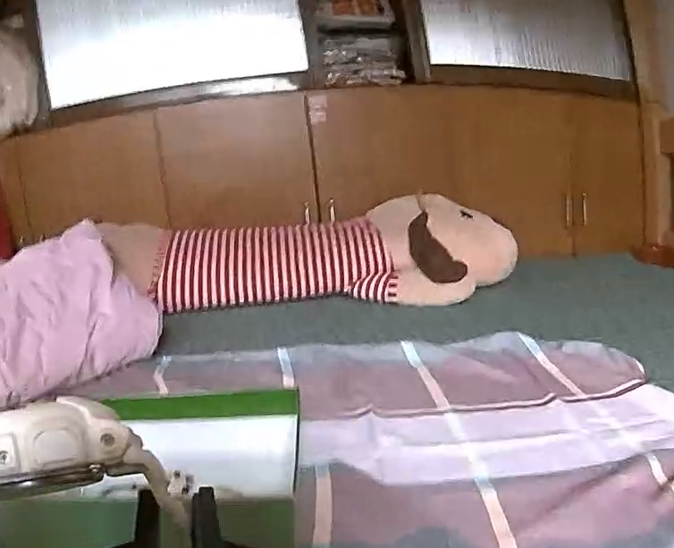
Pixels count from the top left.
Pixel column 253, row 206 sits 5 ft from the camera.
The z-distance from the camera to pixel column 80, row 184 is 4 ft.
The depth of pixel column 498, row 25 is 5 ft.
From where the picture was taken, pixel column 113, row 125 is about 4 ft away.
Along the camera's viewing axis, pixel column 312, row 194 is 5 ft out.
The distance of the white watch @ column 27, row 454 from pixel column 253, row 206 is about 4 ft.
